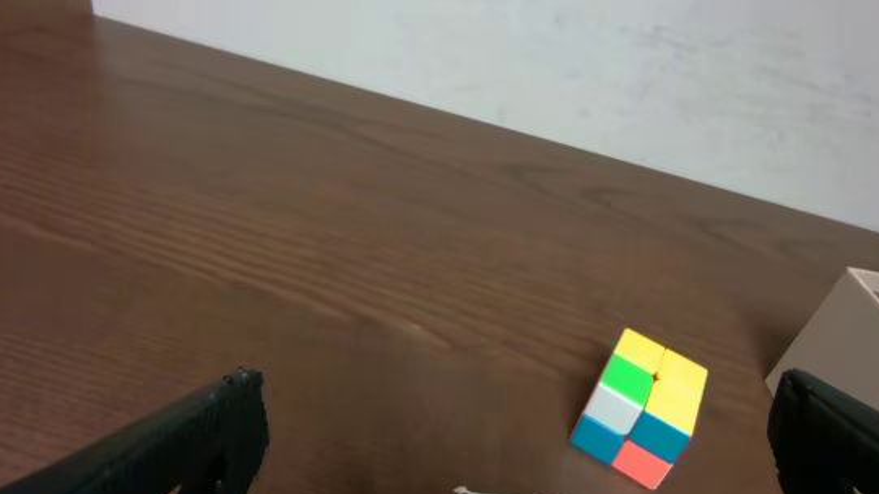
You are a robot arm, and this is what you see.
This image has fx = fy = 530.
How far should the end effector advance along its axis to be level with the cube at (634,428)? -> roughly 116mm
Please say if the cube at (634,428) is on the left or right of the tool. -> right
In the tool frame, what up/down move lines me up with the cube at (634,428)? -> 138mm down
